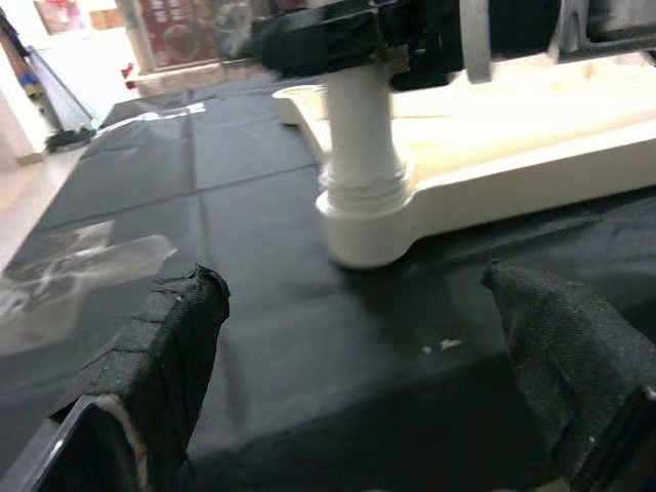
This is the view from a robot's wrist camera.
Q1. What's the distance from my viewpoint to point x=540, y=208 in inches? Round it. Number only.
A1. 10

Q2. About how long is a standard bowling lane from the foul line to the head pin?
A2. It is 60 feet, or about 18.3 metres.

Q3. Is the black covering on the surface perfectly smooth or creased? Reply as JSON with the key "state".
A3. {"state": "creased"}

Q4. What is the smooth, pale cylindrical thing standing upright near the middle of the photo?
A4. It looks like a white plastic leg fitted into the corner of a cream piece of furniture.

Q5. Looking at this photo, what's the depth of point x=392, y=23 in inches? Round it. Number only.
A5. 6

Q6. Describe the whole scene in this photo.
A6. A long surface covered in creased black sheeting stretches away from the camera, with a cream plastic piece of furniture lying on it towards the right. Another dark gripper reaches in from the top right, and two dark, fabric-covered fingers show at the lower edges. A pale floor and some blurry items are in the background.

Q7. Quick check: how far is the point at x=360, y=219 from point x=540, y=208 in inches? Round it. Number only.
A7. 5

